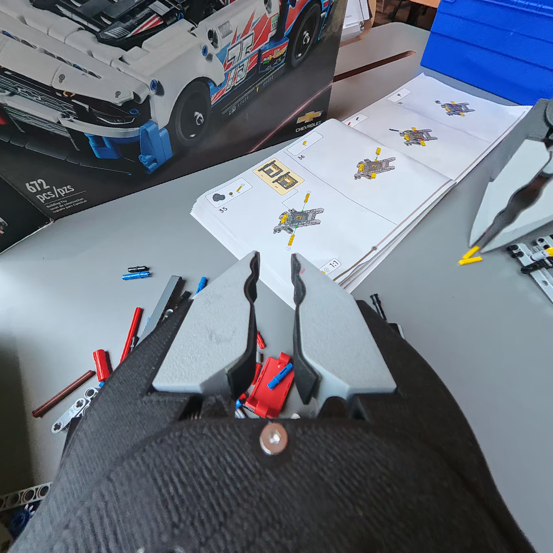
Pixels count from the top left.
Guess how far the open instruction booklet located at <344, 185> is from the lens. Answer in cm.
29
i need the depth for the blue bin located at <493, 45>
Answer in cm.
39
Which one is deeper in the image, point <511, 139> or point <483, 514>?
point <511, 139>
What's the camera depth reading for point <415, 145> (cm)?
33
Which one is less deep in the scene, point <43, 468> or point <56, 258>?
point <43, 468>
